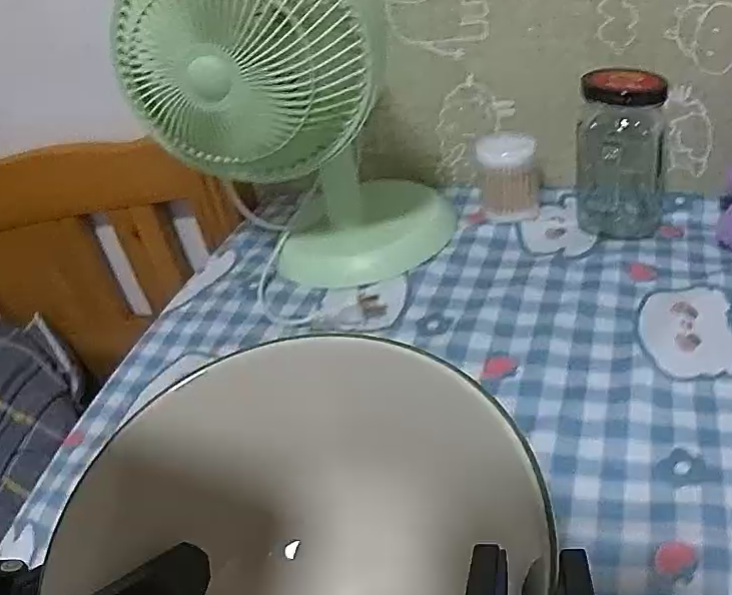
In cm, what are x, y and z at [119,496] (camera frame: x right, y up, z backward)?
(-7.1, -5.1, -15.7)

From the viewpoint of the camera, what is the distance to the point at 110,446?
15.9 cm

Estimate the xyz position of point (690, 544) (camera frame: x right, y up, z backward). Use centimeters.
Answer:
(16.4, -12.5, -26.6)

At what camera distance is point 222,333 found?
20.40 inches

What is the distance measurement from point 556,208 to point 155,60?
382 millimetres

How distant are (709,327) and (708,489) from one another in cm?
14.8

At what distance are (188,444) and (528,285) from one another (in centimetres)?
35.8

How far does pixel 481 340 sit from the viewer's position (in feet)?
1.43

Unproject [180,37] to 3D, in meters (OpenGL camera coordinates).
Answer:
(-0.134, 0.179, -0.385)

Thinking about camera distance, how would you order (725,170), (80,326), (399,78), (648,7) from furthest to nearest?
(80,326)
(399,78)
(725,170)
(648,7)

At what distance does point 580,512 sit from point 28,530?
1.259 ft

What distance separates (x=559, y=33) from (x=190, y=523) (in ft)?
1.68

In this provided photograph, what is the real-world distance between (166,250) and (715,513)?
72.9cm

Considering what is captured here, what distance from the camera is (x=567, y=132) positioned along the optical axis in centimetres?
56.5

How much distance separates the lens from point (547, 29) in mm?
515

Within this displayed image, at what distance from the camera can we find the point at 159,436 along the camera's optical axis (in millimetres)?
166

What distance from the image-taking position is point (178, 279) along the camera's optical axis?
83.9cm

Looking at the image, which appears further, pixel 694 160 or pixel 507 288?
pixel 694 160

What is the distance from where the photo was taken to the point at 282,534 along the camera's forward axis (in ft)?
0.57

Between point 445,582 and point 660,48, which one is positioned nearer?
point 445,582

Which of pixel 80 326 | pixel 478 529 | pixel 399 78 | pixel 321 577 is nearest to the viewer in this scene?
pixel 478 529

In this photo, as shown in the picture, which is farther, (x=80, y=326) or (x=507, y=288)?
(x=80, y=326)

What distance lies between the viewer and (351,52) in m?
0.39
